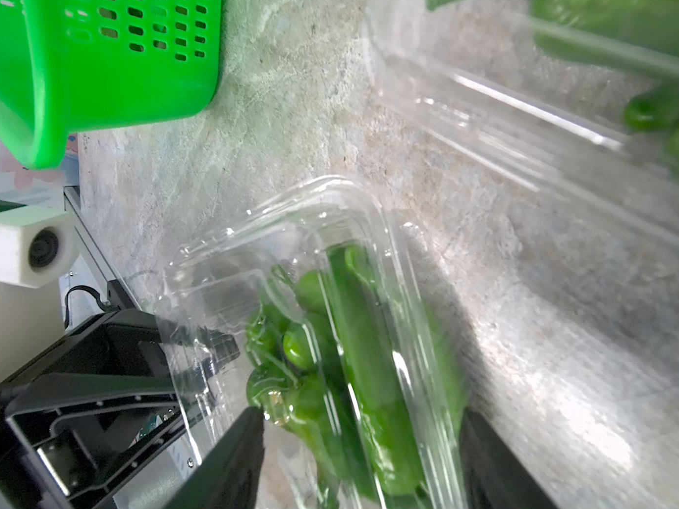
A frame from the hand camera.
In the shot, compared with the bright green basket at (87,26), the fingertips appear lower.
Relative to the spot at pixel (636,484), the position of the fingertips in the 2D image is higher.
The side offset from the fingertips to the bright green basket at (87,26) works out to 5 inches left.
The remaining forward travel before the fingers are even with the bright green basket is 4 inches.
